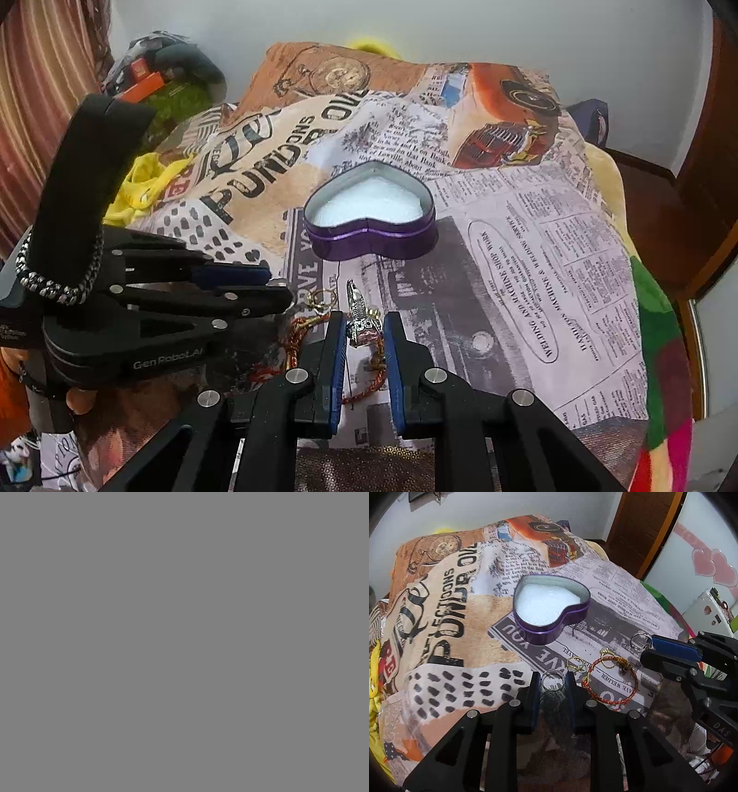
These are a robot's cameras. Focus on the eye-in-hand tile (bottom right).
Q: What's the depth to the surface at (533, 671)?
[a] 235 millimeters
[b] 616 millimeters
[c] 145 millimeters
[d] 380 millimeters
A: [c] 145 millimeters
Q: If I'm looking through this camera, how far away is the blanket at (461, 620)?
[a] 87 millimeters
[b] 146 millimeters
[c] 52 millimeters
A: [b] 146 millimeters
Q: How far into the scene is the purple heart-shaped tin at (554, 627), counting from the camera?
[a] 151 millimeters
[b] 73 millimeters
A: [a] 151 millimeters
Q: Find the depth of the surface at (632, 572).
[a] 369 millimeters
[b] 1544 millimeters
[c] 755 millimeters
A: [b] 1544 millimeters
